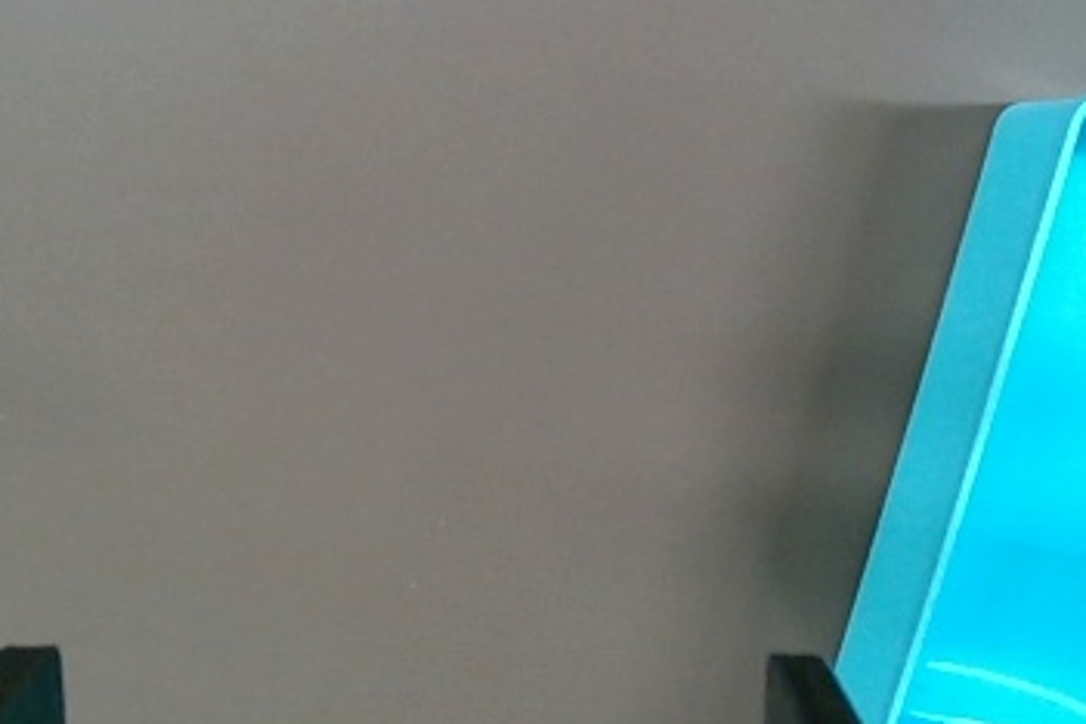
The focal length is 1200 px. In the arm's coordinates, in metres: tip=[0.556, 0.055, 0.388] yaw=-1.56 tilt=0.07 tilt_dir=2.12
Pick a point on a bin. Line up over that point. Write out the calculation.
Bin: at (963, 397)
Spot straight below the gripper: (523, 246)
Error right in the picture ~ 0.177 m
Error up in the picture ~ -0.051 m
Picture right, in the arm's axes = (cos(yaw), sin(yaw)) = (cos(-1.56), sin(-1.56)) = (0.011, -1.000)
Picture up, in the arm's axes = (-sin(yaw), cos(yaw)) = (1.000, 0.011)
Move = error right * picture right + error up * picture up = 0.177 * (0.011, -1.000) + (-0.051) * (1.000, 0.011) = (-0.049, -0.178) m
Target = tip + move = (0.556, 0.055) + (-0.049, -0.178) = (0.507, -0.123) m
Length of the move = sqrt((-0.049)**2 + (-0.178)**2) = 0.185 m
Lined up before the move (within 0.02 m)? 0.185 >= 0.02, so no
